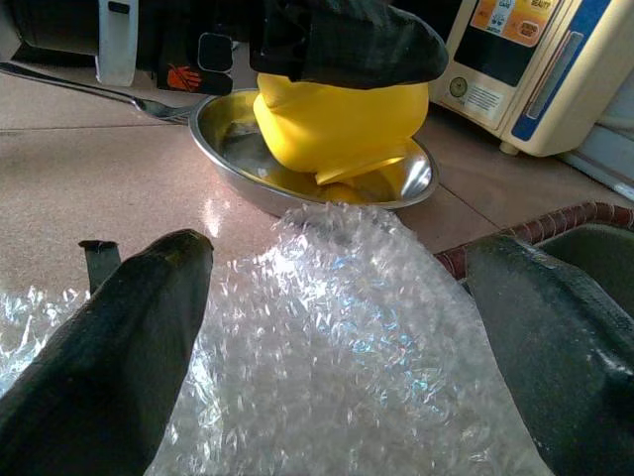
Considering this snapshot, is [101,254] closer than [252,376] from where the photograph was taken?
No

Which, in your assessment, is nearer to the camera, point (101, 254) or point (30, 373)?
point (30, 373)

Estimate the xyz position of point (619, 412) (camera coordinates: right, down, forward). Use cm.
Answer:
(4.2, 2.4, 5.4)

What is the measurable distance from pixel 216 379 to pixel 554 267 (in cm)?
9.8

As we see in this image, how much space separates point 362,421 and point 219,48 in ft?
0.430

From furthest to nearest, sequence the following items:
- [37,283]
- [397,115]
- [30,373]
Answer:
[397,115], [37,283], [30,373]

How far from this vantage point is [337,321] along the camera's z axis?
0.451 feet

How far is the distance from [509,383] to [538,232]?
25.7 cm

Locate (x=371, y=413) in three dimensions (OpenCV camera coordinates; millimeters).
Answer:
(16, 53, 117)

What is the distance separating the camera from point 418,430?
0.113 meters

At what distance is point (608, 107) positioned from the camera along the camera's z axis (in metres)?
0.422

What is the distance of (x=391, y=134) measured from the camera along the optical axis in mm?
223

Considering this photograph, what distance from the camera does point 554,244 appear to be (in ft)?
1.034

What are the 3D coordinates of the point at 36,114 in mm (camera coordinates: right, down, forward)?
(-193, -82, 270)

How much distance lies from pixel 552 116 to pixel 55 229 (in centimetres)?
36.6

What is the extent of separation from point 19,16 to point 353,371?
153 mm

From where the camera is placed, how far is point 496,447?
4.27 inches

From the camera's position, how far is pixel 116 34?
0.127 meters

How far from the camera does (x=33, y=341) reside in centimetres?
13.8

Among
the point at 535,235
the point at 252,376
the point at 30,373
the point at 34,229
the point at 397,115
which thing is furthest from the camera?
the point at 535,235

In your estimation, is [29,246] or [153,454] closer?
[153,454]

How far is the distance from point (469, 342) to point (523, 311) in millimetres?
60

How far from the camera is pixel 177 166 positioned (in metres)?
0.253
